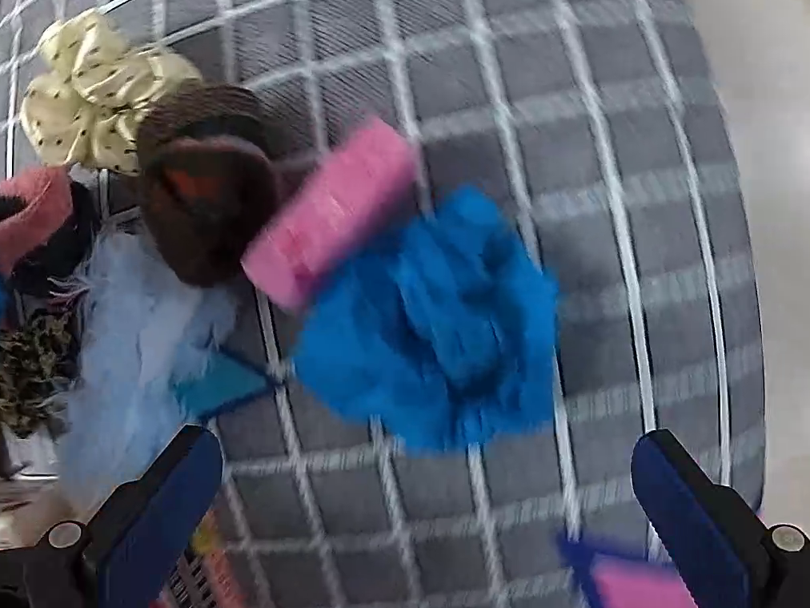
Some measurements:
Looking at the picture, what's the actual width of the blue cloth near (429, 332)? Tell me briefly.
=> 8.6 centimeters or so.
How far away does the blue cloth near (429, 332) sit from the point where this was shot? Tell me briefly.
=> Maybe 16.3 centimeters.
